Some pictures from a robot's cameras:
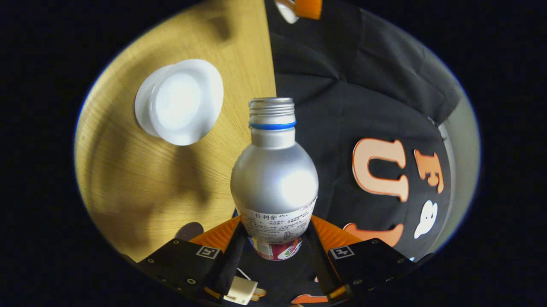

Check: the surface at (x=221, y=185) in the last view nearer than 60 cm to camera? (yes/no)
yes
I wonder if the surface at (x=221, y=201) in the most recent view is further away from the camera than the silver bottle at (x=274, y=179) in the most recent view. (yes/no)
yes
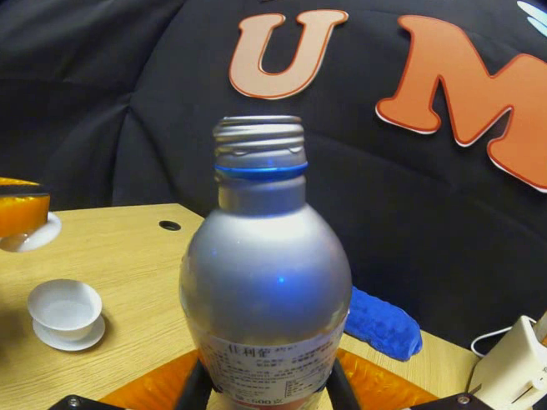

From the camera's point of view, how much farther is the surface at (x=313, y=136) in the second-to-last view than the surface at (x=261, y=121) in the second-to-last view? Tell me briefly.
Close to 43.4 cm.
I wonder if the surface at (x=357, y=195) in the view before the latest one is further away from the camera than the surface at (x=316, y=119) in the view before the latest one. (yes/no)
no
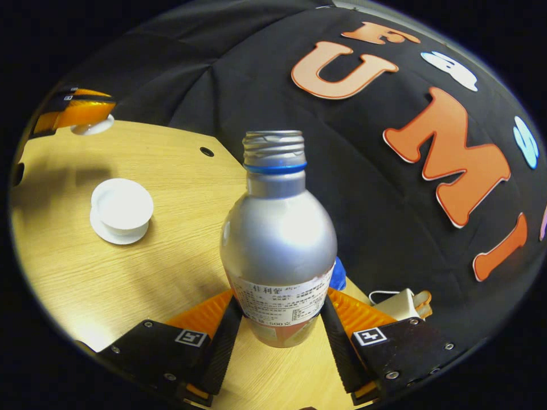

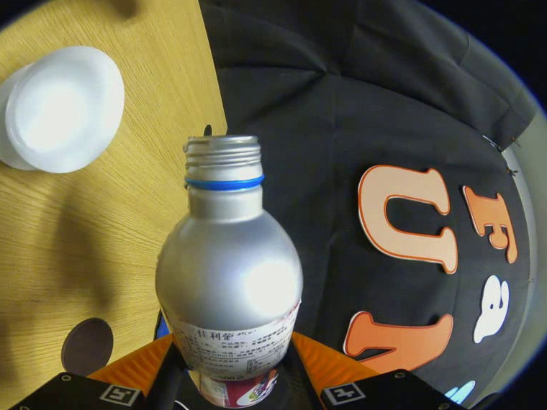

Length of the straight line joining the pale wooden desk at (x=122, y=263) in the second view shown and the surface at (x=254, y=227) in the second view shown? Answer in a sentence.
I get 42.1 cm.
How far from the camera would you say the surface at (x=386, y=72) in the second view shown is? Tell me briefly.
35.4 cm from the camera.
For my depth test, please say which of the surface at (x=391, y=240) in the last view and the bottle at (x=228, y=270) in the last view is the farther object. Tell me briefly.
the surface at (x=391, y=240) in the last view
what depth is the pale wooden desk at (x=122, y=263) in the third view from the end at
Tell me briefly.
About 39.7 cm from the camera.
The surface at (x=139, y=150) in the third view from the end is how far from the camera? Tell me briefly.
Around 67.8 cm.
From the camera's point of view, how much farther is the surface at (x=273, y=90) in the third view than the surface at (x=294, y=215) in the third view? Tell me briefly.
Estimated 39.9 cm.
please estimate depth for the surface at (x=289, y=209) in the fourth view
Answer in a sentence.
It's 50.4 cm away.
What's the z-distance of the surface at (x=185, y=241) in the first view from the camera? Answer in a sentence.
The camera is 6.6 cm from the surface at (x=185, y=241) in the first view.
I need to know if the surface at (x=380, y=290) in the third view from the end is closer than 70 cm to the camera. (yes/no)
yes
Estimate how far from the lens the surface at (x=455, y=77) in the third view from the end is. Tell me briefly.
Looks like 28.8 cm.
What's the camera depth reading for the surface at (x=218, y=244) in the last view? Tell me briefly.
Looks like 6.7 cm.
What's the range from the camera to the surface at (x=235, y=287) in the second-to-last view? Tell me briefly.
Looks like 8.9 cm.
